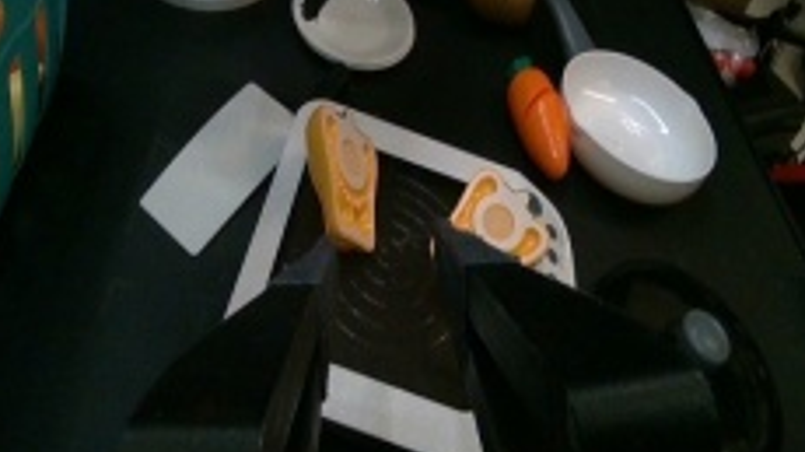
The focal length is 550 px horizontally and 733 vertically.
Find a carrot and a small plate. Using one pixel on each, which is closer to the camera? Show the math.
Carrot: at (540, 117), depth ≈ 41.6 cm
Small plate: at (365, 26), depth ≈ 47.4 cm
Compare the depths: 41.6 < 47.4
Closer: carrot
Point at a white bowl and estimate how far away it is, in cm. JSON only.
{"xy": [642, 134], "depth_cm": 46.2}
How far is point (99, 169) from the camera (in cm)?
34.5
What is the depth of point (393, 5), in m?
0.493
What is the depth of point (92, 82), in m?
0.384
